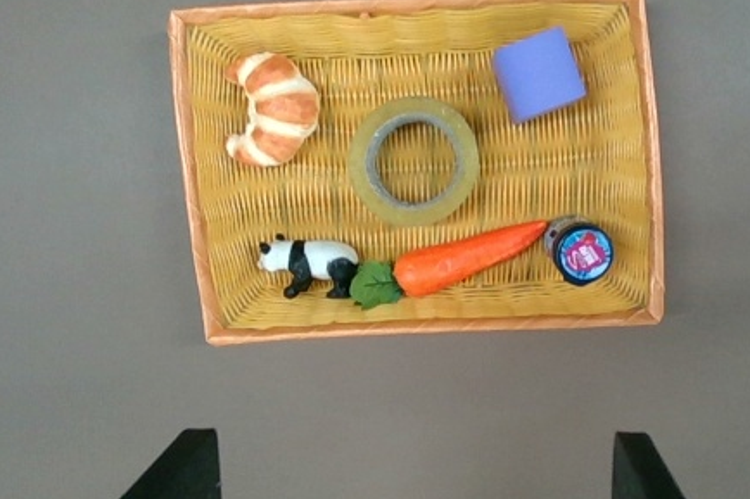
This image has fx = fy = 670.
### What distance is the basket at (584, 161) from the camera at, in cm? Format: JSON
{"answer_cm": 61.4}

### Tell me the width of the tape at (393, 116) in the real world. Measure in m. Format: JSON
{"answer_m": 0.113}

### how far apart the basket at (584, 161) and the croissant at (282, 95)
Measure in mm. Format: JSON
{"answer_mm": 274}

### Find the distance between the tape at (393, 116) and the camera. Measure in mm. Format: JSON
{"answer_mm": 575}

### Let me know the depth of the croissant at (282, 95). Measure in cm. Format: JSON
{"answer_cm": 57.0}

